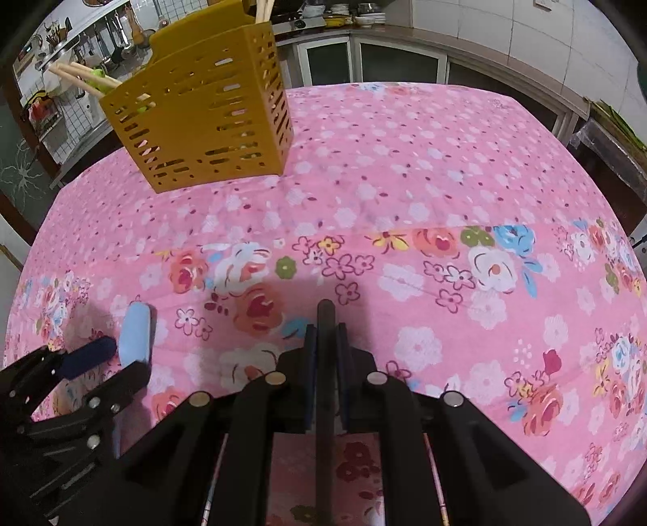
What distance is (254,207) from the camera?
0.595ft

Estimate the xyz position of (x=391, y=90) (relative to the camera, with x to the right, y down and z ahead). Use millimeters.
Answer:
(95, -248, 280)

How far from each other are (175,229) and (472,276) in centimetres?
22.6

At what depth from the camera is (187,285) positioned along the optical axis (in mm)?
153

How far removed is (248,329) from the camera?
0.441 feet

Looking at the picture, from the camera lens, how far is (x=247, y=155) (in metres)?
0.188

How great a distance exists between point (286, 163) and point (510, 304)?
206mm

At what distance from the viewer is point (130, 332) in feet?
0.422

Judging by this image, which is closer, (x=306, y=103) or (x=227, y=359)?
(x=227, y=359)

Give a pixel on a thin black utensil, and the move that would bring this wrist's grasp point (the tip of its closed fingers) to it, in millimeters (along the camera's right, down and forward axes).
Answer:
(326, 316), offset (0, -10, 0)

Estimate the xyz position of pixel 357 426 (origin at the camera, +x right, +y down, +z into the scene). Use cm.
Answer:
(1.0, 4.7, 6.1)

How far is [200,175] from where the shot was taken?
0.663 ft

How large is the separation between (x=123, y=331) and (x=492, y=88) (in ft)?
3.619

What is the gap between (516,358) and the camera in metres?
0.105

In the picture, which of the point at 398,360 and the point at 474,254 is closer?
the point at 398,360

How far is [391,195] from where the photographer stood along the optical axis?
17.3 centimetres

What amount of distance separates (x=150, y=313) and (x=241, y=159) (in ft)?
0.468

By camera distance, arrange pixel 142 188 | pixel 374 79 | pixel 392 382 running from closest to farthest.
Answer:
pixel 392 382 < pixel 142 188 < pixel 374 79
